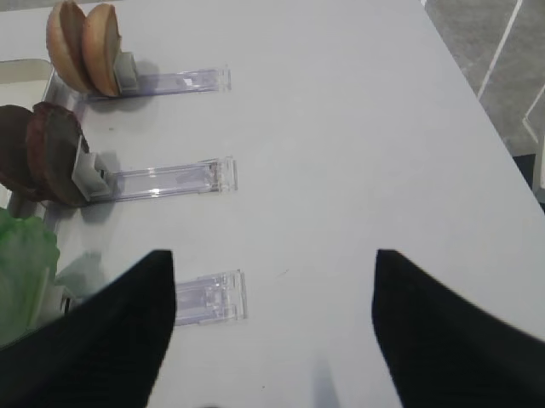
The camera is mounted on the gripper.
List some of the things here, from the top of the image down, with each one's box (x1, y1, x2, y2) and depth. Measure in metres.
1. toy burger bun: [46, 0, 94, 94]; 0.411 m
2. toy burger bun: [82, 3, 121, 96]; 0.418 m
3. white tray: [0, 59, 53, 208]; 0.505 m
4. clear plastic rail: [86, 66, 231, 102]; 0.481 m
5. clear plastic rail: [89, 156, 238, 203]; 0.414 m
6. green toy lettuce: [0, 208, 60, 346]; 0.291 m
7. clear plastic rail: [175, 270, 247, 326]; 0.338 m

